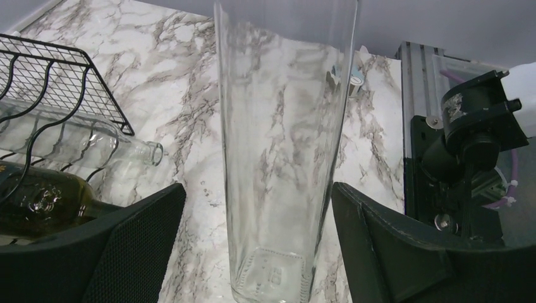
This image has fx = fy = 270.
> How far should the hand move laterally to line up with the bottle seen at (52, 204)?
20.5 cm left
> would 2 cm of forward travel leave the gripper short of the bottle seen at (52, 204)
Yes
